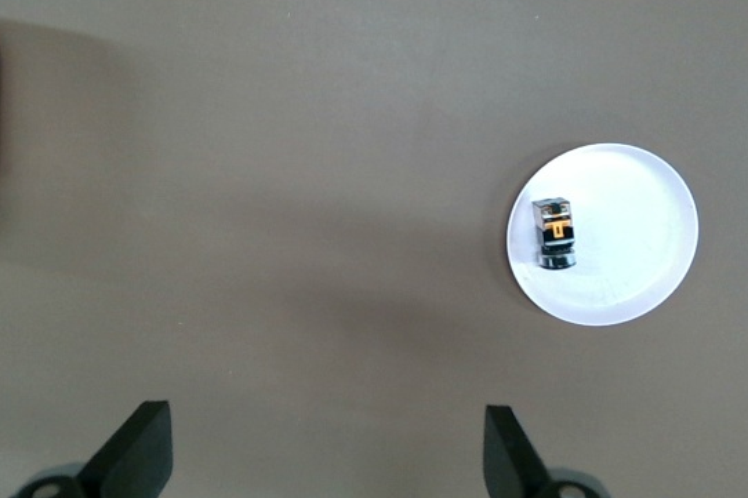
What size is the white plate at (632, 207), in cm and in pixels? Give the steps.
Physical size ≈ 18.6 cm
Opposite edges: (508, 234), (697, 234)
Size in the image = 697 - 508 = 189 px
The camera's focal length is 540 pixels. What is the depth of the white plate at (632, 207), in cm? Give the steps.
Depth = focal length × physical size / size in the image = 540 × 18.6 / 189 = 53.1 cm
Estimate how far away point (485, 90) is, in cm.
52.9
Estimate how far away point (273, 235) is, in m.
0.571
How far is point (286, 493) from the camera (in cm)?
62.8
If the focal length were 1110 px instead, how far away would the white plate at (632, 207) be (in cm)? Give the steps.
Depth = focal length × physical size / size in the image = 1110 × 18.6 / 189 = 109.2 cm
